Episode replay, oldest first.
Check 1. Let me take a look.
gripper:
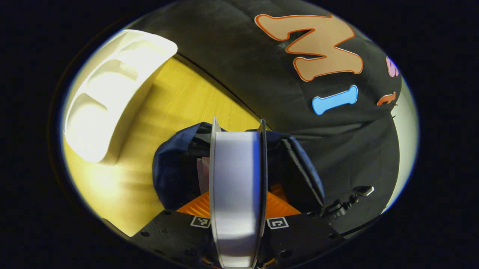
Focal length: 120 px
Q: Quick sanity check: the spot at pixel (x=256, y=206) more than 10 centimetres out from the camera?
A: No.
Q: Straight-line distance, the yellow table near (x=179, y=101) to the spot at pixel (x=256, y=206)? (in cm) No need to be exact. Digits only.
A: 37
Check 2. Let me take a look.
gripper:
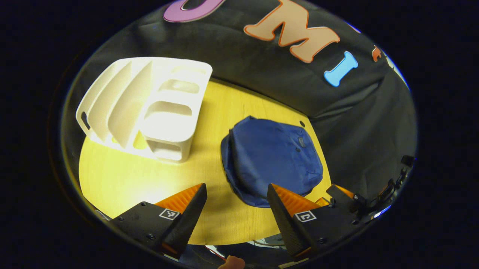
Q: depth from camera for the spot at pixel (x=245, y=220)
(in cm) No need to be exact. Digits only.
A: 26
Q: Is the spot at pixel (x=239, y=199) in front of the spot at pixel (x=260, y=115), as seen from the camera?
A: Yes.
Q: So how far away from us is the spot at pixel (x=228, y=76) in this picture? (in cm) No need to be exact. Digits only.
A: 49
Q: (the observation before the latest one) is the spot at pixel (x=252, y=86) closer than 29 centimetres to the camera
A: No.
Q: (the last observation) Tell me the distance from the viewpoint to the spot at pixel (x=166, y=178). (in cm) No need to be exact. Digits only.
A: 25
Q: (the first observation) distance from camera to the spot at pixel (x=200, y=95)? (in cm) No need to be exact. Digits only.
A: 40
